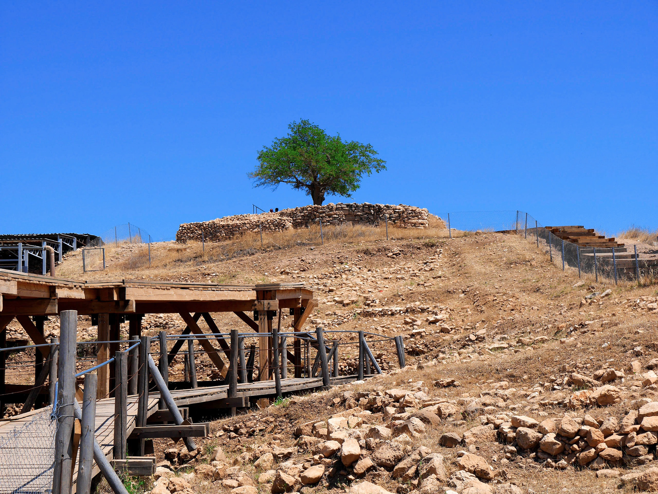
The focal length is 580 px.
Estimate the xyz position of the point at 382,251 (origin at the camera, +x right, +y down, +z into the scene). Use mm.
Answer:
(2760, 206, 29922)

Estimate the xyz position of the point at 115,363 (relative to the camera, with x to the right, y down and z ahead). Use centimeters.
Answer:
(-288, 157, 789)

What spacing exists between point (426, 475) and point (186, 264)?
25.6 m

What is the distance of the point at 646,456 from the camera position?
20.8 feet

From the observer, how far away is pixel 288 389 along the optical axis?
12.0m

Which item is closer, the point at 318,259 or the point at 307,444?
the point at 307,444

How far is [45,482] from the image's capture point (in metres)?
5.71

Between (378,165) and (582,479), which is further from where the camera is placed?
(378,165)

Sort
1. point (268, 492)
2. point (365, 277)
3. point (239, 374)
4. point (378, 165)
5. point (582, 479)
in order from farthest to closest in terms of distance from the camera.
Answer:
point (378, 165)
point (365, 277)
point (239, 374)
point (268, 492)
point (582, 479)

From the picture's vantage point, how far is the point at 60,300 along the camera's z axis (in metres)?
12.0

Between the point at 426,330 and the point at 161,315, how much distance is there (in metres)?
11.0

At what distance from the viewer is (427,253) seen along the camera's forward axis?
1158 inches

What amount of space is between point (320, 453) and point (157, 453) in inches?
160

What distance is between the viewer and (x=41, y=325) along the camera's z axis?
14.6m

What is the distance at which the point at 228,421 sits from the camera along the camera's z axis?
10.8 metres

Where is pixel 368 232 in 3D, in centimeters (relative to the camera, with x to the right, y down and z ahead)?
(225, -83, 3328)

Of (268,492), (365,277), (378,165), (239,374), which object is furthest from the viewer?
(378,165)

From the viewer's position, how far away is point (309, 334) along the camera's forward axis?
51.5 feet

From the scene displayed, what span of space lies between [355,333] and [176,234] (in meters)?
21.2

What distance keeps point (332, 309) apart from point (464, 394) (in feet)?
46.0

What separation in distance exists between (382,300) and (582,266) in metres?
7.79

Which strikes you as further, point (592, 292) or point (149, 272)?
point (149, 272)

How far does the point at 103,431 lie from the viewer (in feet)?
25.2
